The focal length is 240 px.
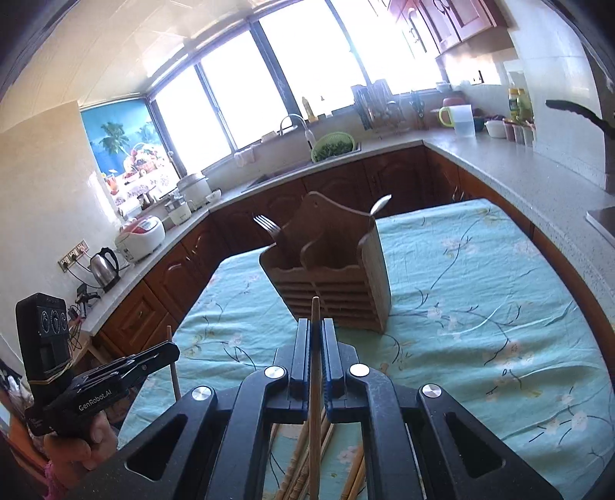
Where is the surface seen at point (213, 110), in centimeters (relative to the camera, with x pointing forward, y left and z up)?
(167.5, 89.0, 137.8)

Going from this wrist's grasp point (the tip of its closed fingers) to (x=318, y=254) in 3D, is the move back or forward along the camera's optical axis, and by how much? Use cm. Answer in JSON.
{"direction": "forward", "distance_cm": 15.7}

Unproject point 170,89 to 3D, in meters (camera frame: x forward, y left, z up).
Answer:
(1.532, 1.402, 1.707)

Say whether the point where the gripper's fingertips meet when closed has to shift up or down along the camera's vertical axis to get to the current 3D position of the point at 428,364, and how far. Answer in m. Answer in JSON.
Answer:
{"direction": "down", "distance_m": 0.080}

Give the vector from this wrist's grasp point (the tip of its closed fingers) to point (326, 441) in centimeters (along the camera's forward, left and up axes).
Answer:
(7.0, -1.4, -15.2)

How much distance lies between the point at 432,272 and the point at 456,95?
1774mm

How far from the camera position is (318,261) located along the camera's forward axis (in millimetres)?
286

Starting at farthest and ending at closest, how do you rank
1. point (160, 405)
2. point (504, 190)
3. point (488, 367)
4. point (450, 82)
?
1. point (450, 82)
2. point (504, 190)
3. point (160, 405)
4. point (488, 367)

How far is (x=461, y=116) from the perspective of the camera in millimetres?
789

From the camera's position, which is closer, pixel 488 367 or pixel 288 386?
pixel 288 386

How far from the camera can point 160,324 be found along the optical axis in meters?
1.003

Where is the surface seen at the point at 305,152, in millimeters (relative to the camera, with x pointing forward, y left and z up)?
(1658, 58, 844)

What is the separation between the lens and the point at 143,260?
109.3 centimetres

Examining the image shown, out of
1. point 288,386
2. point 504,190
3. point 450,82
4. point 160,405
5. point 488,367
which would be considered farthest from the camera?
point 450,82

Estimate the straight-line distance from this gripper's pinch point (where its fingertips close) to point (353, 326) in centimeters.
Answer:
20.1

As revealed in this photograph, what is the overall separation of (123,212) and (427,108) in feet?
7.459

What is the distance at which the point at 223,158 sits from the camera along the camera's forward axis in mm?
1918

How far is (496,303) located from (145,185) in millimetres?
2298

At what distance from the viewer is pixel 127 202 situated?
52.58 inches

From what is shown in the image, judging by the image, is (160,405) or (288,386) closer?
(288,386)

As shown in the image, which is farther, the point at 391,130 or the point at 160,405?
the point at 391,130

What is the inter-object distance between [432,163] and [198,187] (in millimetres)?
1653

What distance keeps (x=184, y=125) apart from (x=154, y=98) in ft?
1.714

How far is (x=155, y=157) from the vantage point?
5.637ft

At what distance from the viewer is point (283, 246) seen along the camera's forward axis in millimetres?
335

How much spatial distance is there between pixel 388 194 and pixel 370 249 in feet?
3.655

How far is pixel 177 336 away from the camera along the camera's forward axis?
1.538 ft
